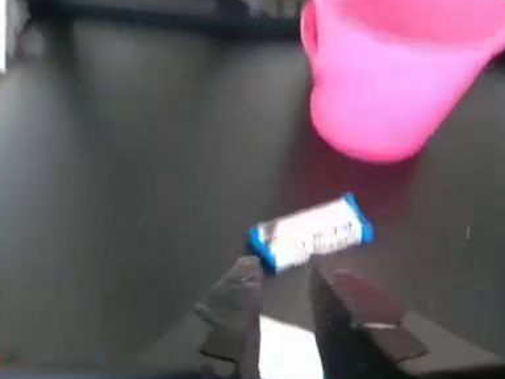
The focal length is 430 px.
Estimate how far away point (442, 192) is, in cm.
34.8
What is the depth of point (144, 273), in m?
0.30
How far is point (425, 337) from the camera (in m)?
0.07
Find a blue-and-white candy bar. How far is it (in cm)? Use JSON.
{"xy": [328, 228], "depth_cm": 31.5}
